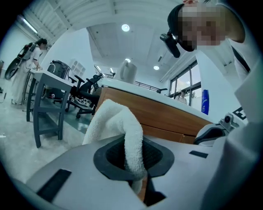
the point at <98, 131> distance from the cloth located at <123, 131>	4 centimetres
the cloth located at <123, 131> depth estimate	9 centimetres
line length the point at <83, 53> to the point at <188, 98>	690 centimetres
